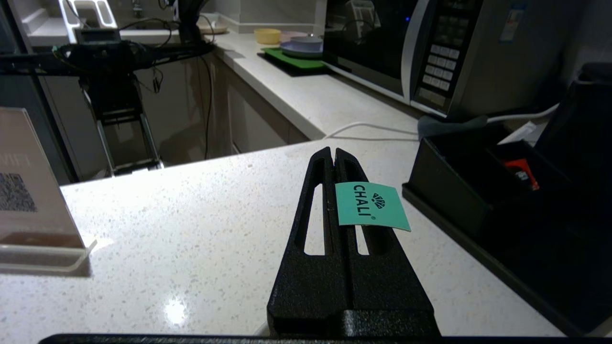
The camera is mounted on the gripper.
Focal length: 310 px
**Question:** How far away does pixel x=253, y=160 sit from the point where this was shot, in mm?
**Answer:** Approximately 471 mm

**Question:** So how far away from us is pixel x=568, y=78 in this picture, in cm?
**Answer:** Approximately 68.2 cm

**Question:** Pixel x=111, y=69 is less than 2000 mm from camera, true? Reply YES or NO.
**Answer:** YES

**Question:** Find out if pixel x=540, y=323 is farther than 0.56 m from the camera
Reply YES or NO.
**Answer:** NO

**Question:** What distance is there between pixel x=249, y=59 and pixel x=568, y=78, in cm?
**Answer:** Approximately 86.4 cm

